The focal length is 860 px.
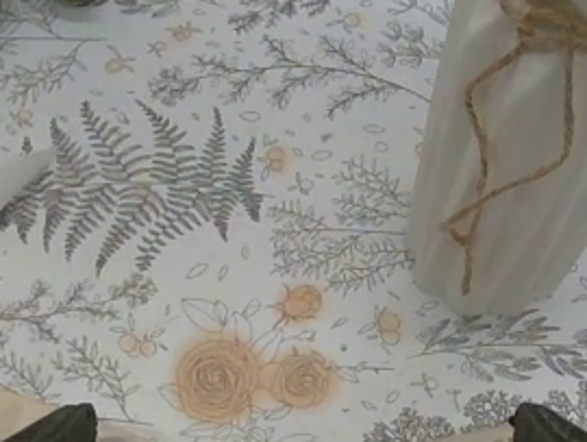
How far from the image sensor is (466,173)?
0.987 feet

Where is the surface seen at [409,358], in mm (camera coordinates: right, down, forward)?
(57, 67, 412)

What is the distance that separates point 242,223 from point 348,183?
0.195ft

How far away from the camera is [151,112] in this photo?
474mm

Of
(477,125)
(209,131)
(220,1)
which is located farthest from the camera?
(220,1)

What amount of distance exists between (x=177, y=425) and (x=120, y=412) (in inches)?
1.12

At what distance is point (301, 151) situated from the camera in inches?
18.13

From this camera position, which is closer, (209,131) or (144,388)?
(144,388)

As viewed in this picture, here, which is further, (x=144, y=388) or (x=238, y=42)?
(x=238, y=42)

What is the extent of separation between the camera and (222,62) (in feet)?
1.59

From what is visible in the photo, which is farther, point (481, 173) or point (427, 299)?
point (427, 299)

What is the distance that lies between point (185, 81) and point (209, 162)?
2.04 inches

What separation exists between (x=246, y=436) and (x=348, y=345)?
0.07m

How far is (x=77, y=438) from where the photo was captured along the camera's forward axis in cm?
13.5

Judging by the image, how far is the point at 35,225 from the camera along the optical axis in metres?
0.45

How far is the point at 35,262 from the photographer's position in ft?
1.45

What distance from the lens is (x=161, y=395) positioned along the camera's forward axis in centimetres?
41.0

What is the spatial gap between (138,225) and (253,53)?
118mm

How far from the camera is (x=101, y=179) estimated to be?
0.46 meters

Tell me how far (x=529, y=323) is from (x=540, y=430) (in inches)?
11.78

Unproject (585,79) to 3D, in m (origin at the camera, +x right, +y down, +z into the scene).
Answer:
(0.081, -0.039, 0.239)

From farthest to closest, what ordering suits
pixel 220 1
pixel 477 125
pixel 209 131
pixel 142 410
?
pixel 220 1 > pixel 209 131 > pixel 142 410 > pixel 477 125

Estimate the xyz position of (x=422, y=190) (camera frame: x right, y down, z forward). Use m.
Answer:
(0.054, -0.012, 0.362)
